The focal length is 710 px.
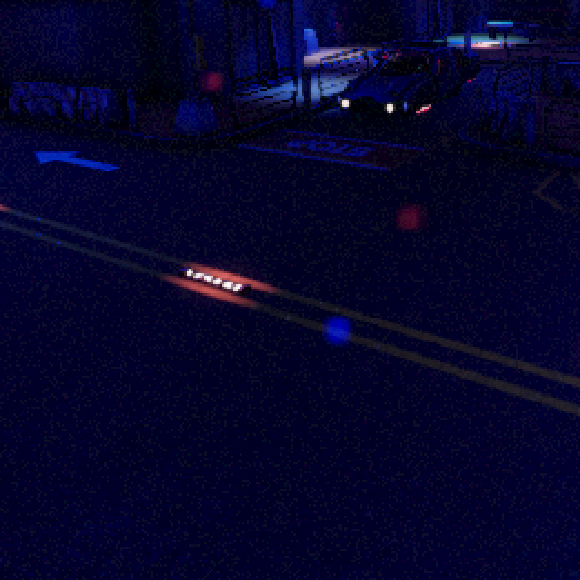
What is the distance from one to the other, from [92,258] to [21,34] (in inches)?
517

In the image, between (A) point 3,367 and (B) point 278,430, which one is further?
(A) point 3,367

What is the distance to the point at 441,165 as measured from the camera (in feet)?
48.6

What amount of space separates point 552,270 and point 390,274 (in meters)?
2.29

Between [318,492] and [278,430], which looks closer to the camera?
[318,492]

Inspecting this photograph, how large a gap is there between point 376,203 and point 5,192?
24.8ft

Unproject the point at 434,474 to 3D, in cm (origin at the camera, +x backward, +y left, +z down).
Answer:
(-674, -128, 153)

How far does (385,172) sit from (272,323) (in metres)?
6.45

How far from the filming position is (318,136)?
17402mm

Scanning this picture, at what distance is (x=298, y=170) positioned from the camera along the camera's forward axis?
1497cm

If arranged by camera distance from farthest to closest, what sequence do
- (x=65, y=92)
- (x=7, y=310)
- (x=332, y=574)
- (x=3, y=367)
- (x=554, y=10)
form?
(x=554, y=10)
(x=65, y=92)
(x=7, y=310)
(x=3, y=367)
(x=332, y=574)

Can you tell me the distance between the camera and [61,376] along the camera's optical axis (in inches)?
330

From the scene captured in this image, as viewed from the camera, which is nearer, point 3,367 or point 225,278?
point 3,367

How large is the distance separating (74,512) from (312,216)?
7053mm

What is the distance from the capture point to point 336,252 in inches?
436

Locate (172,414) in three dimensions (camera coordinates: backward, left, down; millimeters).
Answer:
(-7679, 1196, 1171)

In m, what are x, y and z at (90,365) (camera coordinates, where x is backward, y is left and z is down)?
(-8.56, 2.29, 0.77)

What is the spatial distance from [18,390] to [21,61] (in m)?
16.4

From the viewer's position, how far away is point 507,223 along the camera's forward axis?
1181 centimetres

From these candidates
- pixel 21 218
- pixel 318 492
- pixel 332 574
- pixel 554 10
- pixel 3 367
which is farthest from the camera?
pixel 554 10

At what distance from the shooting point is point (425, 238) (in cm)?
1138

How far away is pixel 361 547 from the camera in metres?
6.07

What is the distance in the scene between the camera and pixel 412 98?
17.3 m
